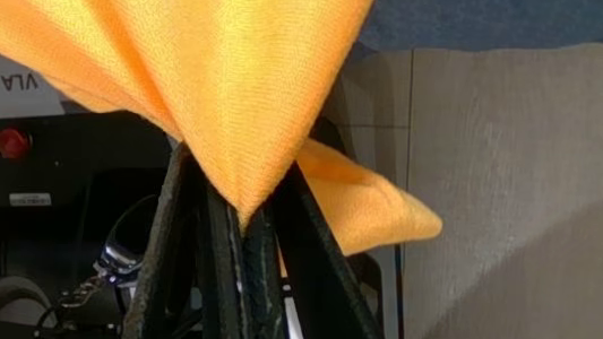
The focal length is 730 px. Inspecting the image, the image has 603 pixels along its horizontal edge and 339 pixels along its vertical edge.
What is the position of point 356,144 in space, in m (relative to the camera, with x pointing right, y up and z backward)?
(0.056, 0.028, -0.813)

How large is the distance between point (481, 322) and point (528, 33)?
64.6cm

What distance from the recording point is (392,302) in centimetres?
62.9

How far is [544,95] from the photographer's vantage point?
2.488 feet

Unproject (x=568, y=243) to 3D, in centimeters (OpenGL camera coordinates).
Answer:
(26.3, -7.5, -79.7)

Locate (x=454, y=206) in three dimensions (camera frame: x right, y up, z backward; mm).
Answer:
(155, -39, -810)

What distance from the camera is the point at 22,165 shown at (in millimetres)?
604

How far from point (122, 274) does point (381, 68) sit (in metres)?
0.458

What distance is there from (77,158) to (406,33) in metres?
0.408

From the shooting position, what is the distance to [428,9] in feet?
0.765

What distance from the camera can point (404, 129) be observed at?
795mm

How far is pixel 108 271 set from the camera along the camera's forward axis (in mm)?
388

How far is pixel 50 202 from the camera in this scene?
2.019 feet

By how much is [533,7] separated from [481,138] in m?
0.570

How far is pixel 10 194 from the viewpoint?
619 mm

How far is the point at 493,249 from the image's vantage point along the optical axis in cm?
81.5
